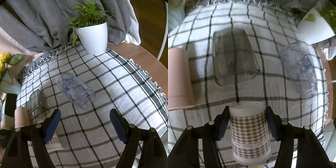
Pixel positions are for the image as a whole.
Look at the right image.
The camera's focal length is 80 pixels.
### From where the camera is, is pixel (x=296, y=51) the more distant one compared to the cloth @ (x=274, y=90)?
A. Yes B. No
B

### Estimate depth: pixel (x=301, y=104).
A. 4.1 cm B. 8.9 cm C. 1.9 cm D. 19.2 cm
D

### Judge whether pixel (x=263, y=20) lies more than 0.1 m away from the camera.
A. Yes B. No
A

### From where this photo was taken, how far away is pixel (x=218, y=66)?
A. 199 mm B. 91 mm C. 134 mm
B

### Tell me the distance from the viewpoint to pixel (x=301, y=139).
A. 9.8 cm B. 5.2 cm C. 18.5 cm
B

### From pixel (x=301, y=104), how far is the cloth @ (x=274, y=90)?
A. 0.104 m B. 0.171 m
A

